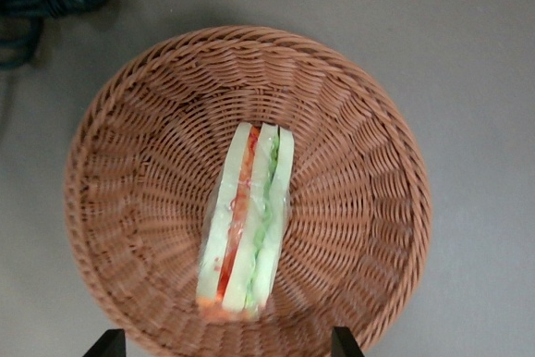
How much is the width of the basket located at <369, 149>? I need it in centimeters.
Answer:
28.6
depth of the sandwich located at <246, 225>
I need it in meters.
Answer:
0.265
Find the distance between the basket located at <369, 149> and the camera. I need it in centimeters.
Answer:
28.5
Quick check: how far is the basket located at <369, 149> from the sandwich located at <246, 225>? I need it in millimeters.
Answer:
114
